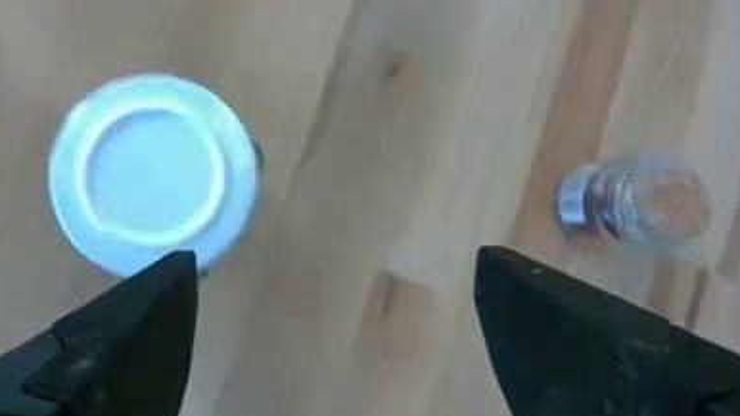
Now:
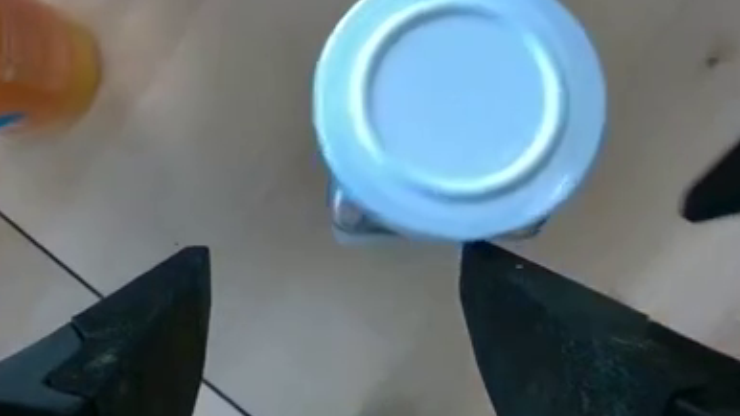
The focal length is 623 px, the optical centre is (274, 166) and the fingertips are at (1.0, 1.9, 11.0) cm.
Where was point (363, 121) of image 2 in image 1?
[88, 204]
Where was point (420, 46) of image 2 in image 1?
[122, 146]
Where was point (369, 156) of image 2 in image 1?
[99, 229]
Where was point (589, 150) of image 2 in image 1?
[249, 190]
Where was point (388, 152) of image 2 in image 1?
[111, 223]
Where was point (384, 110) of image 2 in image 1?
[103, 193]
